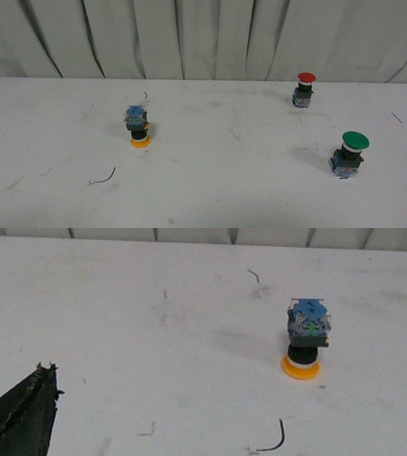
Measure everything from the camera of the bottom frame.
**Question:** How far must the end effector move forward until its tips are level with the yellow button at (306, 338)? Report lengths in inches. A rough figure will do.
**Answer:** 11 inches

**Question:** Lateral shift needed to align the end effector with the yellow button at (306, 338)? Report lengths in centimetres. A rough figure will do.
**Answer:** right by 9 centimetres

